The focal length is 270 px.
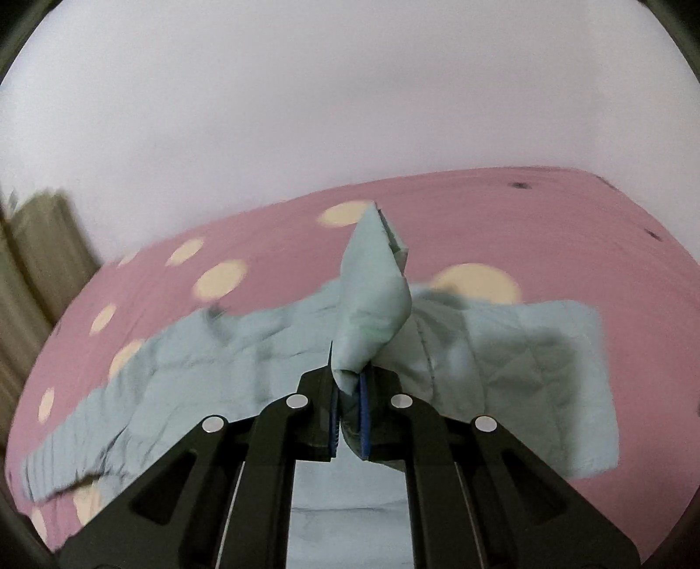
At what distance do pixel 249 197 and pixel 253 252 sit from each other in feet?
0.668

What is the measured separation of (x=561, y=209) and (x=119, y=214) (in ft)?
3.875

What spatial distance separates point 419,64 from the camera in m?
0.413

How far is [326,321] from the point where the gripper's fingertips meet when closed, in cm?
17.2

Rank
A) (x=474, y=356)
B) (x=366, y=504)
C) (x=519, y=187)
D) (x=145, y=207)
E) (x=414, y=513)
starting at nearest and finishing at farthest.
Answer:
(x=414, y=513) → (x=366, y=504) → (x=474, y=356) → (x=519, y=187) → (x=145, y=207)

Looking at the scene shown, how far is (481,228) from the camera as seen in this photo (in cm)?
40.7

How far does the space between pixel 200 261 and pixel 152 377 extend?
12.62 inches

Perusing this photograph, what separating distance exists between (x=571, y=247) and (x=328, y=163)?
51.6cm

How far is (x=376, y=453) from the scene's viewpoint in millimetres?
70

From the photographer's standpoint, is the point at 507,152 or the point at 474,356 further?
the point at 507,152

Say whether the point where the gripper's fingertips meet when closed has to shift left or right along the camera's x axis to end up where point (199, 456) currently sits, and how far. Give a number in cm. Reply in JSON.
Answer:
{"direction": "left", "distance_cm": 4.1}

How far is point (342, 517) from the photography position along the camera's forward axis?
0.476 feet

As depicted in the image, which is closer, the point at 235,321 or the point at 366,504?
the point at 366,504

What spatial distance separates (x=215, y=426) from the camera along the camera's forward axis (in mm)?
67

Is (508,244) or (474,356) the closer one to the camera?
(474,356)

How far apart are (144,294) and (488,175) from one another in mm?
853

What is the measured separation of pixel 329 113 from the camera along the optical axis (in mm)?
493

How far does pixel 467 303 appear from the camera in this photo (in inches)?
11.76

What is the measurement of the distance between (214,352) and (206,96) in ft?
1.814

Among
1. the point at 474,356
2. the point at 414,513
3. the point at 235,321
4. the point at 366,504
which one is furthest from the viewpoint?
the point at 235,321

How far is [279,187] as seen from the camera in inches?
23.78

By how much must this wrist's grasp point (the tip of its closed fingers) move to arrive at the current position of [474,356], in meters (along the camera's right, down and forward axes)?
(0.120, 0.032, 0.104)

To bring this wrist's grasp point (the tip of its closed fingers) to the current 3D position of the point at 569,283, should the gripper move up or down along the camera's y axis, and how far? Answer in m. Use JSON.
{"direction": "up", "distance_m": 0.039}

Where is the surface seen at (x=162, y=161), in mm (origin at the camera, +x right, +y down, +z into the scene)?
(-483, -323, 535)

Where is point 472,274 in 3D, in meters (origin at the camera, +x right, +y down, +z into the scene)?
(0.165, -0.014, 0.334)

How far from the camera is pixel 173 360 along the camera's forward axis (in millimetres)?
290

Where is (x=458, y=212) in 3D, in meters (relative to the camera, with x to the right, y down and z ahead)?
(0.201, -0.133, 0.456)
